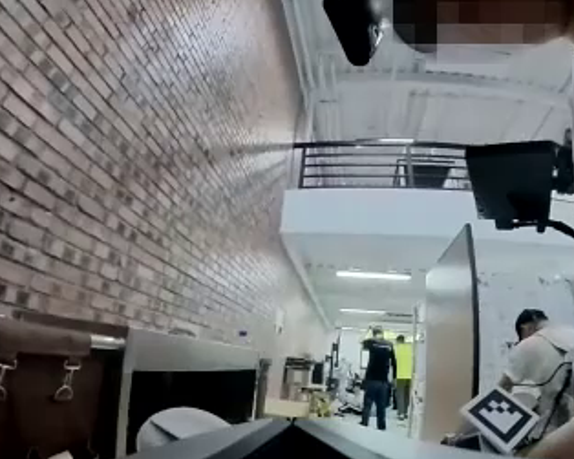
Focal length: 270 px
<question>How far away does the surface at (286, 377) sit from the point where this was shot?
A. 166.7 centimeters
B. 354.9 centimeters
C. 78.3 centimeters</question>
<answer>B</answer>
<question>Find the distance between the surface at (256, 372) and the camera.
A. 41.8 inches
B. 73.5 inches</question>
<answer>A</answer>
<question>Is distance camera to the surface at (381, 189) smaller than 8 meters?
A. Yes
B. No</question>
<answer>A</answer>
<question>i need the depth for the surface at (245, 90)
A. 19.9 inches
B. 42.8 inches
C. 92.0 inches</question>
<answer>C</answer>
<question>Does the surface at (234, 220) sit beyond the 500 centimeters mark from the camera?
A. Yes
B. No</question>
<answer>B</answer>
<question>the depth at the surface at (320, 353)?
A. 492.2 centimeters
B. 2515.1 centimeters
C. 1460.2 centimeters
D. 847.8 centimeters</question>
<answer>A</answer>
